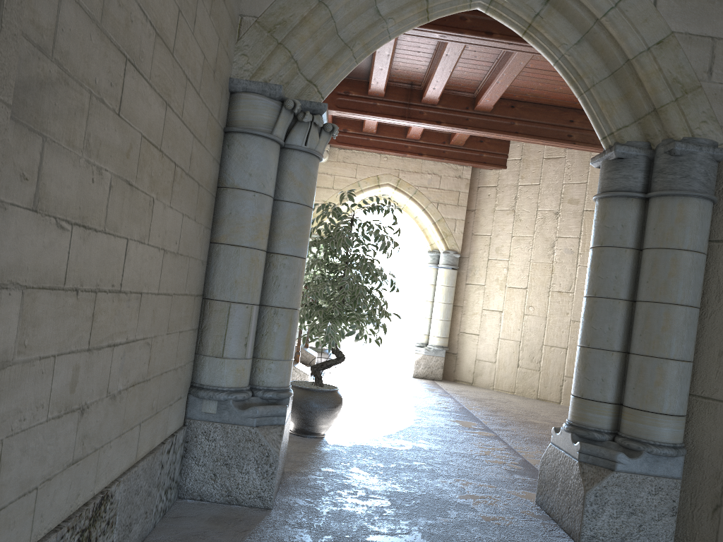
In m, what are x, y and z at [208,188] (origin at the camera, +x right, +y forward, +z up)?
(-0.60, 2.45, 0.44)

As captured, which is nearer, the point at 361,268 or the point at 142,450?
the point at 142,450

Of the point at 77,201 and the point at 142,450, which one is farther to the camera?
the point at 142,450

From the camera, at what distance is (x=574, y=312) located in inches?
297

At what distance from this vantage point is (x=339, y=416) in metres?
4.84

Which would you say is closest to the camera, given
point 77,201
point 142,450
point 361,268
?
point 77,201

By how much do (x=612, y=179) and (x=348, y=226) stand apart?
5.21 ft

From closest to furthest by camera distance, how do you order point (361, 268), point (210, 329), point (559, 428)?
point (210, 329), point (559, 428), point (361, 268)

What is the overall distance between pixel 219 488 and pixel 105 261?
1.37 metres

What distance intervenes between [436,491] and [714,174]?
1.93 metres

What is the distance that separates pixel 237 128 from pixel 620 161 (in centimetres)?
169

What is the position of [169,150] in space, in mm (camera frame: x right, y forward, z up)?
(-575, 1877, 449)

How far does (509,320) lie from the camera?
812cm

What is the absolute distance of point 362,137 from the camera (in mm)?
8285

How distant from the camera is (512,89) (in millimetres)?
6582

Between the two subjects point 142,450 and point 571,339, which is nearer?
point 142,450

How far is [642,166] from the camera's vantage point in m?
2.78

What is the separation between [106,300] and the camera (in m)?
1.52

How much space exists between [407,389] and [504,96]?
3402mm

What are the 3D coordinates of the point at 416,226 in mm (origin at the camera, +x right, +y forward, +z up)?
(756, 8642, 1012)

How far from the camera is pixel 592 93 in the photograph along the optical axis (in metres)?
2.83

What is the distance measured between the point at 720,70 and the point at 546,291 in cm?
528

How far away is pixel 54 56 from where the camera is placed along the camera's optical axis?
112cm
